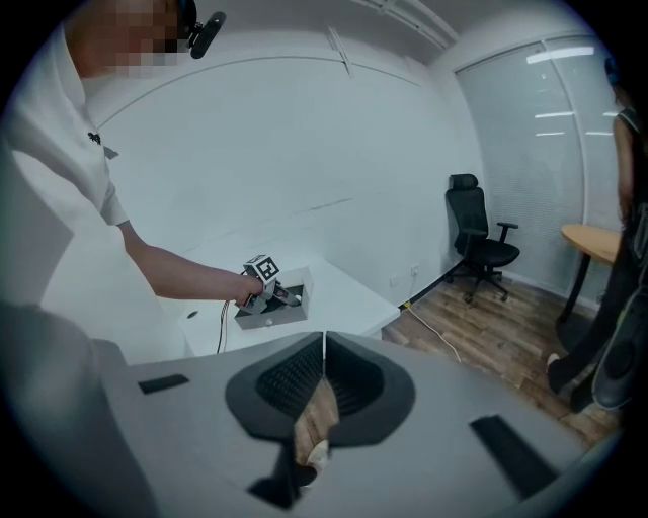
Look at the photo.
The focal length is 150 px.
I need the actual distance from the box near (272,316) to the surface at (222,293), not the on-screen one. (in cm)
About 17.3 cm.

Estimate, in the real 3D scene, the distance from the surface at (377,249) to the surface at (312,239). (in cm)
Approximately 45.7 cm.

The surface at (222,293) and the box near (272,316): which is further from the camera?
The box near (272,316) is further.

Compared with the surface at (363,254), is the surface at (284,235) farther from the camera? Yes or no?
no

